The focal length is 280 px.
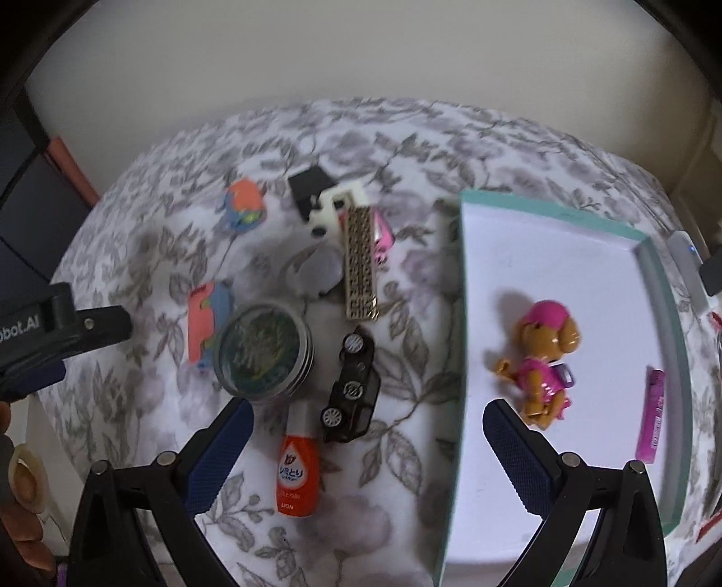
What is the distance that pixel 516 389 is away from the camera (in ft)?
0.528

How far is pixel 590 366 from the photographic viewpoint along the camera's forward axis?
15.7 cm

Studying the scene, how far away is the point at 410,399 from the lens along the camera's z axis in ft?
0.562

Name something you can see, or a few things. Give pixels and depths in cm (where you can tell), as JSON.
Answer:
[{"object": "round tin", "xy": [261, 355], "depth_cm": 16.6}, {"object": "tray", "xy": [469, 316]}, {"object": "toy dog", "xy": [544, 361], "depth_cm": 14.2}, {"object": "cloth", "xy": [135, 252], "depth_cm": 27.7}, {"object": "pink lighter", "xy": [651, 413]}]

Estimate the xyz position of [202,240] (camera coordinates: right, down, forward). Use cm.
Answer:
(-18.1, -8.6, 26.0)

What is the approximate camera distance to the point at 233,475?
15.9 centimetres

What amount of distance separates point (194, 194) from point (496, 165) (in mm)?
392

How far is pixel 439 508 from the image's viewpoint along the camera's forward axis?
0.139m

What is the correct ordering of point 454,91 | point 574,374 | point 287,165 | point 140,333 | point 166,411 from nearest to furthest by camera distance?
point 574,374 → point 166,411 → point 140,333 → point 287,165 → point 454,91

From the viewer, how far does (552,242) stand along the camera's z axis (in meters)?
0.205

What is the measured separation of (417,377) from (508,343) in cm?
6.9

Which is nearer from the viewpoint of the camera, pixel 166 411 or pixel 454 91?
pixel 166 411

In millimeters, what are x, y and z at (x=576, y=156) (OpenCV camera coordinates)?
(306, -234, 263)

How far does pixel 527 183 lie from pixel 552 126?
0.224 m

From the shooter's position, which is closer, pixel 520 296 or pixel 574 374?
pixel 574 374

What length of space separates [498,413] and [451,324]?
0.102 m

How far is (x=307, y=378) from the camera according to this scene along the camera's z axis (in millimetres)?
185

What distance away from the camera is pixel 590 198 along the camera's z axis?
22.9 cm
